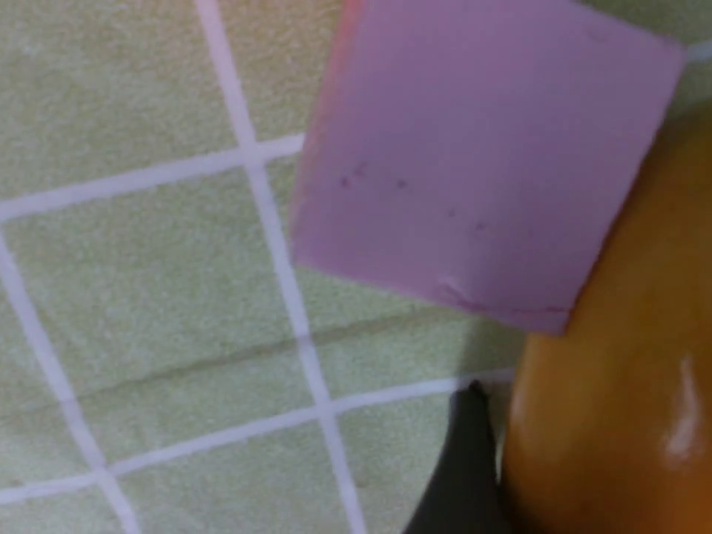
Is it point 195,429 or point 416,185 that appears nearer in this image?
point 416,185

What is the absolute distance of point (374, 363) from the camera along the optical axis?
0.405 feet

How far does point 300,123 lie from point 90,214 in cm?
3.6

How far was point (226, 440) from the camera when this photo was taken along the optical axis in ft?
0.41

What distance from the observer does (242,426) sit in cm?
12.4

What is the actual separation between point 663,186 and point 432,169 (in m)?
0.03

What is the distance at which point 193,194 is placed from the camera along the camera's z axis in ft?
0.36

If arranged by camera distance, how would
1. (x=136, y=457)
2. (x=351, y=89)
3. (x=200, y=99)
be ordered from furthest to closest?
(x=136, y=457)
(x=200, y=99)
(x=351, y=89)

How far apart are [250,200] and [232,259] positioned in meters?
0.01

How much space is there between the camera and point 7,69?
0.327ft

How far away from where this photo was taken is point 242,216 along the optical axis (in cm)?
11.1

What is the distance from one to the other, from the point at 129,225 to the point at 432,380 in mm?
60

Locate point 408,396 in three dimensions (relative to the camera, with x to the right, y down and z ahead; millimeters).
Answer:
(10, 25, 127)

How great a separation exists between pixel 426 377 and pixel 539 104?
0.07m

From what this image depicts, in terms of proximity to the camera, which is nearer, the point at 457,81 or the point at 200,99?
the point at 457,81

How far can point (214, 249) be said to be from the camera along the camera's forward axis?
0.11 m

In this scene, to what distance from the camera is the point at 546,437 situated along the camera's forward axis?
8.3 centimetres

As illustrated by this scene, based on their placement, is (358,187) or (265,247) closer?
(358,187)

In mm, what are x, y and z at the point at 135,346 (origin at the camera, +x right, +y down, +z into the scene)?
(-37, 14, 116)

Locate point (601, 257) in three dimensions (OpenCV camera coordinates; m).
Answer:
(0.030, -0.001, 0.081)

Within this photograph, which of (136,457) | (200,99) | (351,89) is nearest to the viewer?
(351,89)

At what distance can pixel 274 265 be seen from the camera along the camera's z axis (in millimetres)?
115

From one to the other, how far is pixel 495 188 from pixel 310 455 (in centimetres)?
7.3
